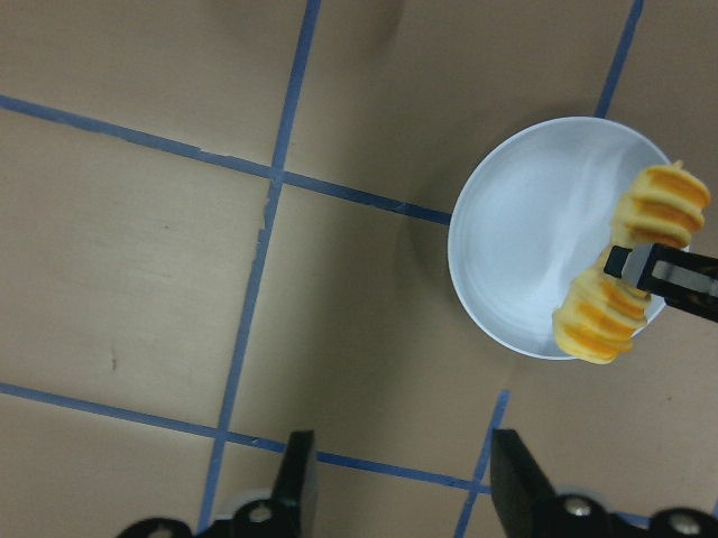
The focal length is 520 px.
Input: Shift needed to aim at the plate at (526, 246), excluding any forward motion?
Output: 129 mm to the right, then 48 mm up
Input: how much to nudge the hand left or right for the bread
Output: 164 mm to the right
Input: remaining end effector advance to the bread?
Output: 220 mm
